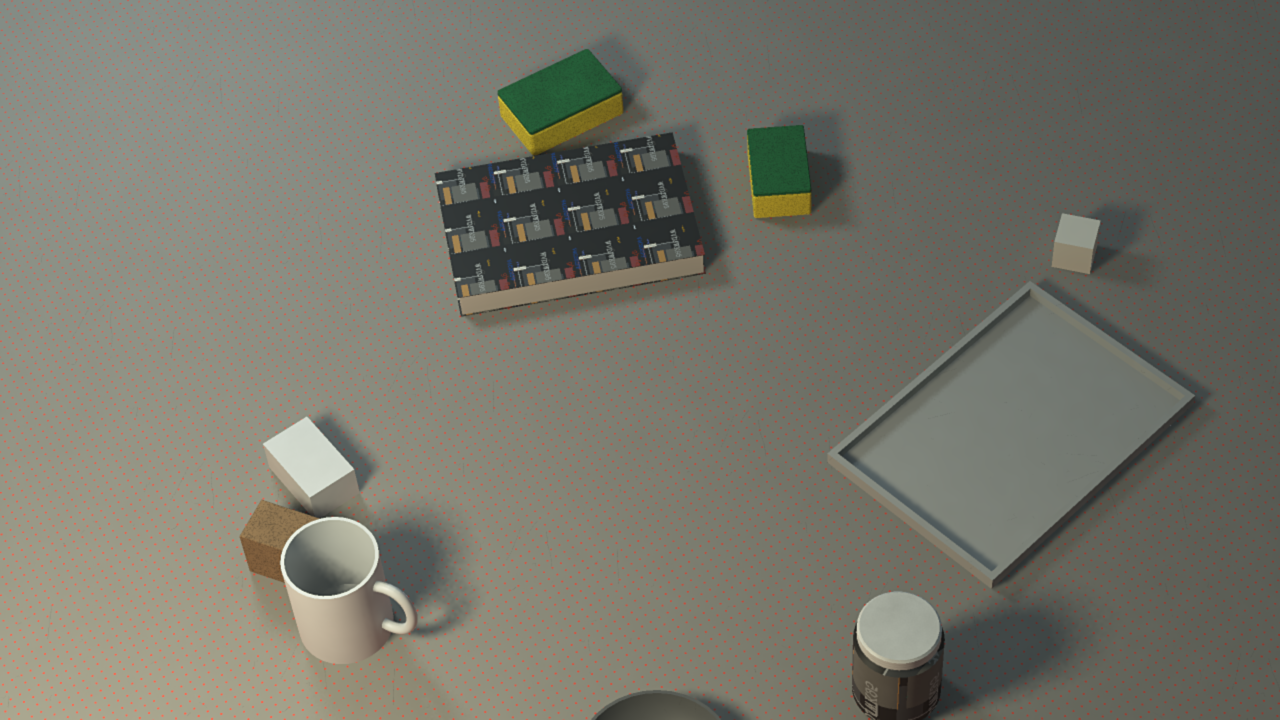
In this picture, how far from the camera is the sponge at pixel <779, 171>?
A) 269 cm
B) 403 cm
A
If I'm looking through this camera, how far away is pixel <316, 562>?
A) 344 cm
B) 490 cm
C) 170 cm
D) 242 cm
D
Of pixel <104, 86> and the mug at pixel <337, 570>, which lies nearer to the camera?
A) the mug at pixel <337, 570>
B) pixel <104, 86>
A
